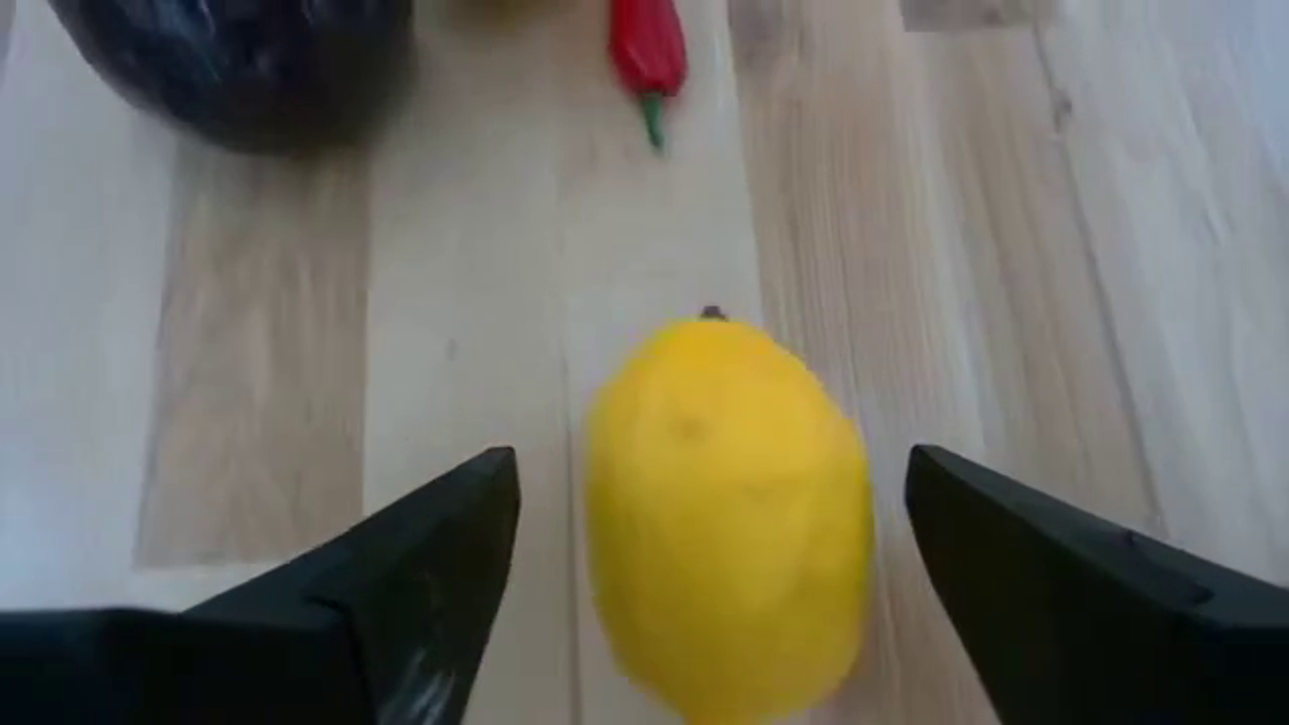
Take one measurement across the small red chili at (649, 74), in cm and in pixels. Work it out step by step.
Physical span: about 1.6 cm
Endpoints: (617, 74), (685, 74)
Apparent span = 685 - 617 = 68 px
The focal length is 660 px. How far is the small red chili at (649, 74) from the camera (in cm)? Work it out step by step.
Distance = focal length * physical span / apparent span = 660 * 1.6 / 68 = 15.5 cm
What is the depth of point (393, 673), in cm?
6.6
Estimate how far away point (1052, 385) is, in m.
0.140
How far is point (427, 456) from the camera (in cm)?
13.7
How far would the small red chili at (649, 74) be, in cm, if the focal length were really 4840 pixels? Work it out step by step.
Distance = focal length * physical span / apparent span = 4840 * 1.6 / 68 = 113.9 cm
